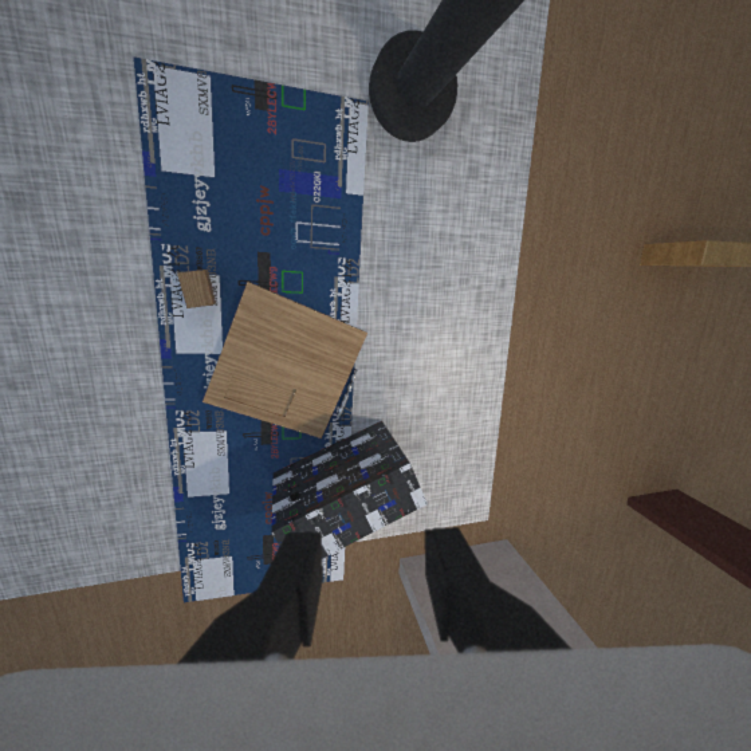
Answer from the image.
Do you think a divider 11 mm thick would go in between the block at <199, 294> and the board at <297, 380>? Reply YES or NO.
YES
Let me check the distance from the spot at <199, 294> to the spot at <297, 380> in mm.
Approx. 137 mm
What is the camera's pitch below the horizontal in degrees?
Approx. 68 degrees
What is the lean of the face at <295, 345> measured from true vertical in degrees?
Approx. 90 degrees
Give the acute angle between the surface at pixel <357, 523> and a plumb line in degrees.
Approx. 90 degrees
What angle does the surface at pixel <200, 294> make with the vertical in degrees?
Approx. 90 degrees
